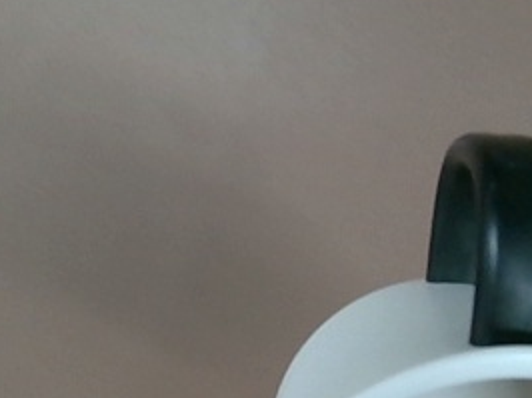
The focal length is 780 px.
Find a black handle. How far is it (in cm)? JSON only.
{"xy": [503, 239], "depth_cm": 11.8}
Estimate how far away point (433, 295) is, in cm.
15.9
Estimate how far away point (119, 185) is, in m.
0.477
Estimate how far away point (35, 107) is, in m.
0.484
